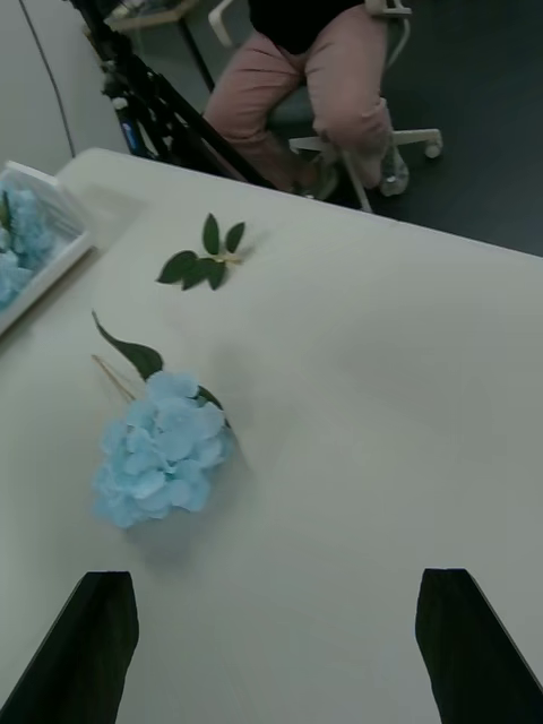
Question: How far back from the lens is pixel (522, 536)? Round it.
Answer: I'd say 30 centimetres.

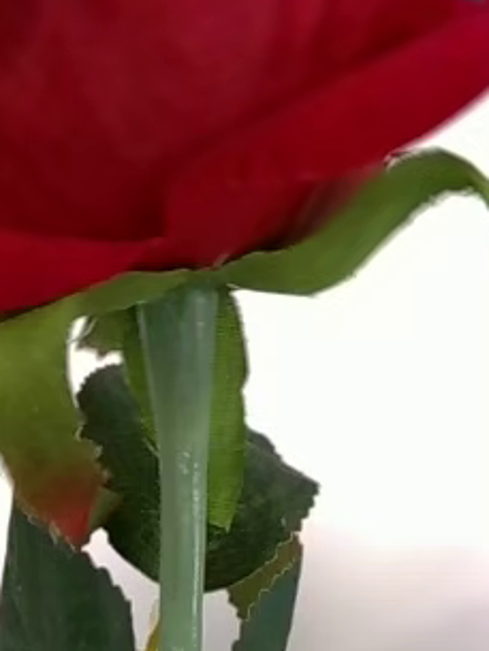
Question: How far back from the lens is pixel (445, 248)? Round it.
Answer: I'd say 38 centimetres.

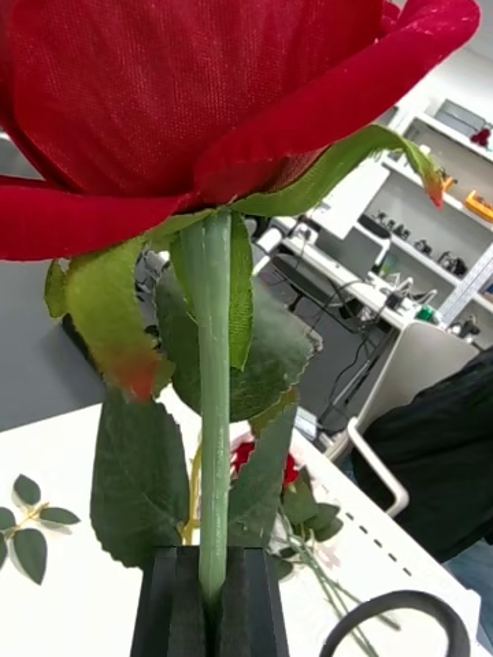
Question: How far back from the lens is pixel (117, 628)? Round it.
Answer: I'd say 53 centimetres.

